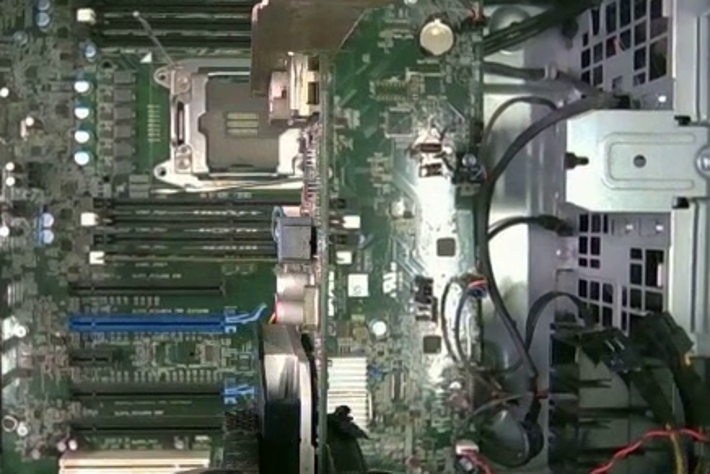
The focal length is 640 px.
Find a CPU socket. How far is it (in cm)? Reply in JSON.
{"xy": [227, 147], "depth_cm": 37.2}
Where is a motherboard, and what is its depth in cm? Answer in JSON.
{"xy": [155, 189], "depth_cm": 37.3}
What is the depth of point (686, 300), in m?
0.306
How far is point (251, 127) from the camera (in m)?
0.372
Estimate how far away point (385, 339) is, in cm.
38.1
